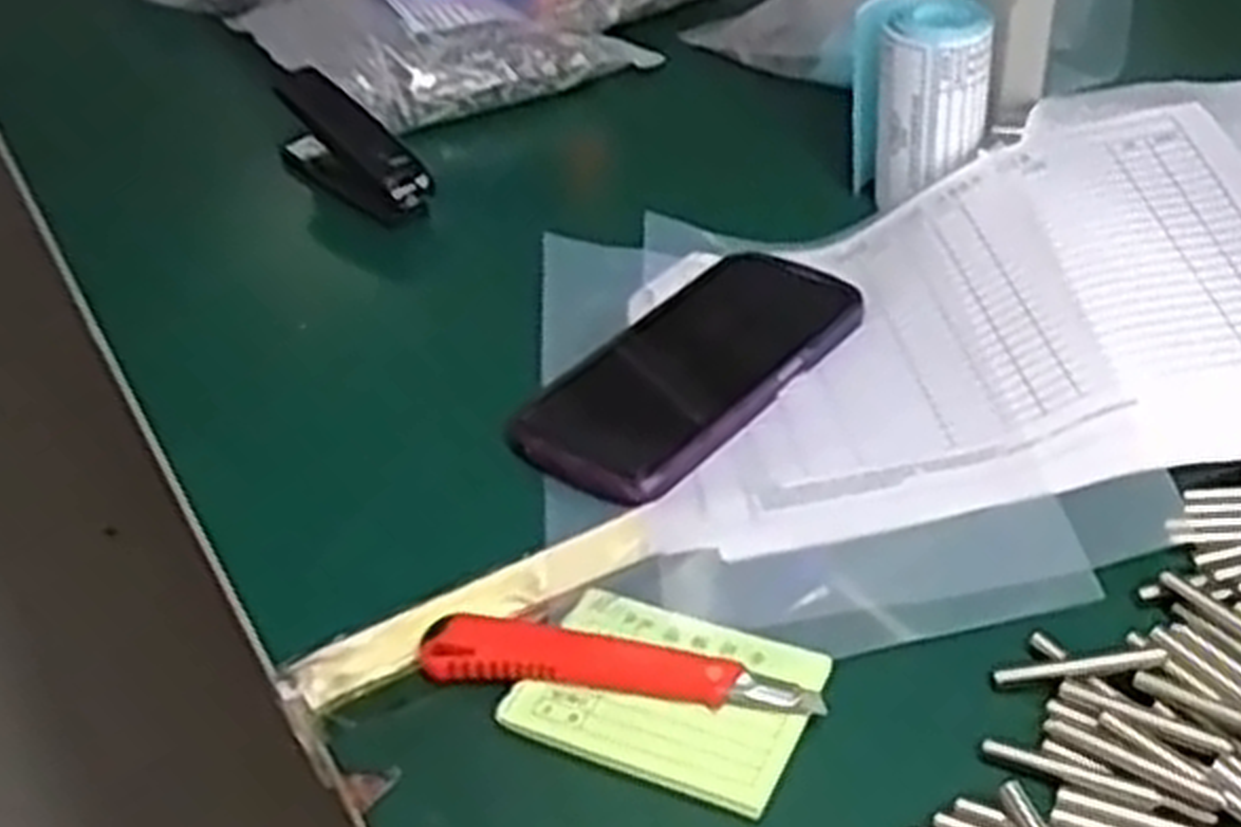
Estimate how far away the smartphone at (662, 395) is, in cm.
60.3
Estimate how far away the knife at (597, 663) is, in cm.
47.8
